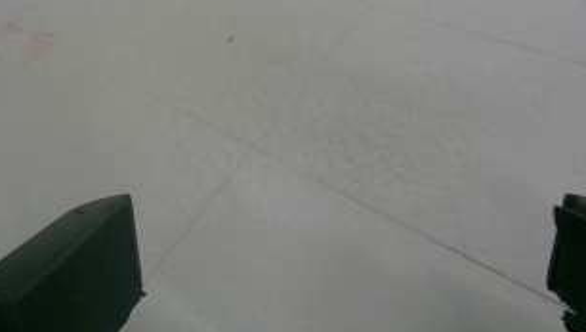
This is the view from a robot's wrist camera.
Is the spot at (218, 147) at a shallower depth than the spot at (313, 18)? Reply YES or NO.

YES

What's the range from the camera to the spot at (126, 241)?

3.4 inches

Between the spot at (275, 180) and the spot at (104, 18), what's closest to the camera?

the spot at (275, 180)

